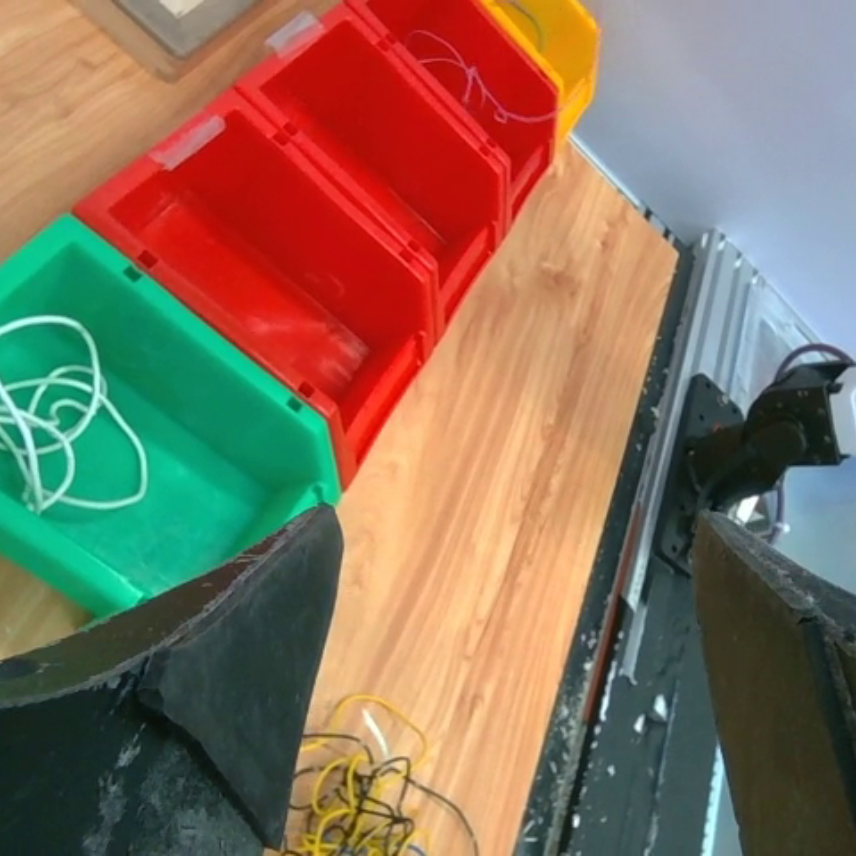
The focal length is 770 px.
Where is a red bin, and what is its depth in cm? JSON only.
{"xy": [246, 230], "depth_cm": 45.3}
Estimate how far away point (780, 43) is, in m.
0.68
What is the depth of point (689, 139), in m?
0.78
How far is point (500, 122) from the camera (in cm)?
60.5
